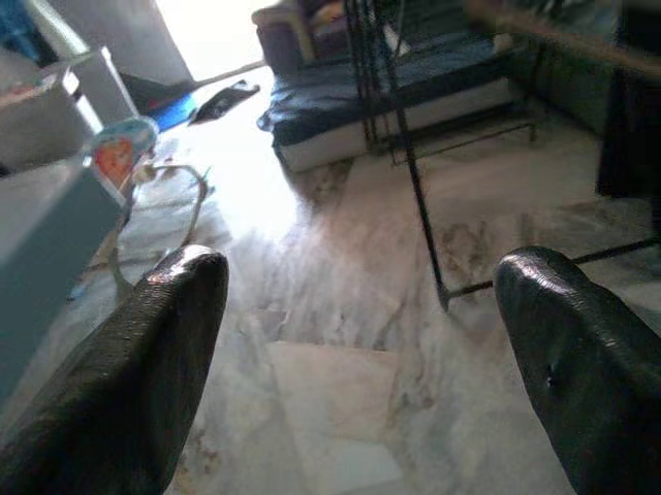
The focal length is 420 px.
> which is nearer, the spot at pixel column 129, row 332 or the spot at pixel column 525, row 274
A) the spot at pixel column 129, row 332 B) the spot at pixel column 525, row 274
A
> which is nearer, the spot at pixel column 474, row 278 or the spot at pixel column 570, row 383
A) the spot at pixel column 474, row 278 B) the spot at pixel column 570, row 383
B
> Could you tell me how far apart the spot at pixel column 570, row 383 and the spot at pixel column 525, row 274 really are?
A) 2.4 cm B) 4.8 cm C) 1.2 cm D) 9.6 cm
A
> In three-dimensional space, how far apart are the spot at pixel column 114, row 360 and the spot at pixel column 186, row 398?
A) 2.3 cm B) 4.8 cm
A
